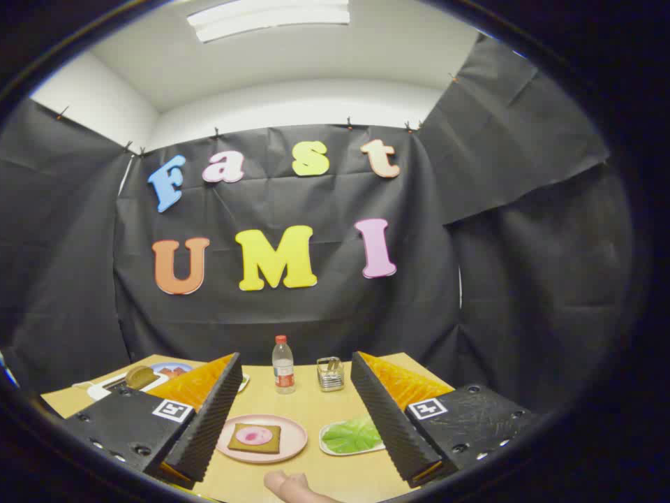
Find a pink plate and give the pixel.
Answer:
(289, 427)

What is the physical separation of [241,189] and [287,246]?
39.4 centimetres

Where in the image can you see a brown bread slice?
[255, 438]

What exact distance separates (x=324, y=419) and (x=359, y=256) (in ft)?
2.545

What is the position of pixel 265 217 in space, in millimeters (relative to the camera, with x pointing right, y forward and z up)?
(-312, 980, 179)

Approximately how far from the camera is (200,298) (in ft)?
2.818

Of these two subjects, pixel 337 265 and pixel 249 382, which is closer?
pixel 249 382

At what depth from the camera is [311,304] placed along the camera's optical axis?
37.93 inches

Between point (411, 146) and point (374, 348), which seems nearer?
point (374, 348)

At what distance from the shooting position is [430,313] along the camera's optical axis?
98.2 centimetres

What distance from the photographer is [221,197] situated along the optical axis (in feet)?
3.119

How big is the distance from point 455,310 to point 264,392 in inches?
36.79

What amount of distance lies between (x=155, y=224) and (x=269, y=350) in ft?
2.956

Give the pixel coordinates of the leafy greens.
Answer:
(352, 436)

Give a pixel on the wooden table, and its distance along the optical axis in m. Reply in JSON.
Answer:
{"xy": [303, 402], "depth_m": 0.482}

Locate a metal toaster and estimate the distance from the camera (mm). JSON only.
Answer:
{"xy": [330, 374], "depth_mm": 572}

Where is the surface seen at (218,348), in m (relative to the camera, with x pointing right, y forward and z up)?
(-0.514, 0.828, -0.507)

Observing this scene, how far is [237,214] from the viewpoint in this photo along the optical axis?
957 millimetres

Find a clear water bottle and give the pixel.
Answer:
[283, 365]

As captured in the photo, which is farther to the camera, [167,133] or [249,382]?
[167,133]

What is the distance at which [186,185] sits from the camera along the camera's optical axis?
917 mm

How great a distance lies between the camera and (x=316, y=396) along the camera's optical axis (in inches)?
20.51

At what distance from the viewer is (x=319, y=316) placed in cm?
95.6
